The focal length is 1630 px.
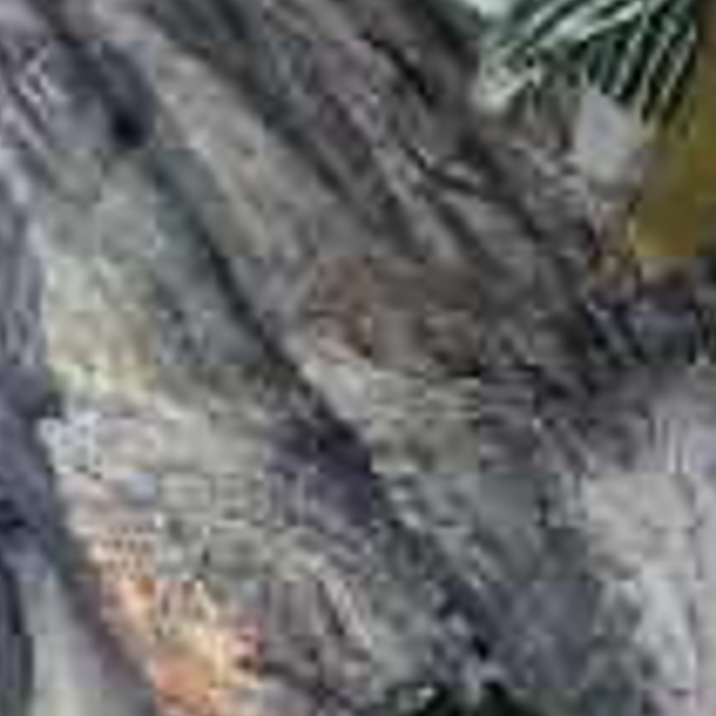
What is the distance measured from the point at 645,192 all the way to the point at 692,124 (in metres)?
0.061

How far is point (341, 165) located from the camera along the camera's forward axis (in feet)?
3.200

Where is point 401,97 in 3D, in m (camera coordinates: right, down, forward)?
(0.028, -0.164, 1.042)

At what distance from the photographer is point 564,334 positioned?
1.011 meters

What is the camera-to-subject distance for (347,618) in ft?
2.576

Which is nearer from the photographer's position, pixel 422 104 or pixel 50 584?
pixel 50 584

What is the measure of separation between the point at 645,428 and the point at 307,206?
25.3 cm

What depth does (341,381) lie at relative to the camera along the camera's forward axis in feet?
2.878

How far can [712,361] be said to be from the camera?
108.5 centimetres

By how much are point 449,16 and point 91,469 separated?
49.6 centimetres

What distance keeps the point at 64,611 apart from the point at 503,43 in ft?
1.785

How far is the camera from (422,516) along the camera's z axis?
853 millimetres

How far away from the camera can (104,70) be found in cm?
90.4

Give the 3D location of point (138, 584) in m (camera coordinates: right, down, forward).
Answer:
(-0.099, 0.103, 0.734)

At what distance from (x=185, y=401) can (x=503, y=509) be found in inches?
7.63

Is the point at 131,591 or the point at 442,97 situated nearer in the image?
the point at 131,591

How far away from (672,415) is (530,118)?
232 millimetres

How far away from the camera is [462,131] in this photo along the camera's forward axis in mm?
1062

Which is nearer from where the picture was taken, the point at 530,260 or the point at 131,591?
the point at 131,591

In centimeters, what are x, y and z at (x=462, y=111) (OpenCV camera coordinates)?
(6.9, -16.1, 107.3)

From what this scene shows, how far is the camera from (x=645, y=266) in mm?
1100
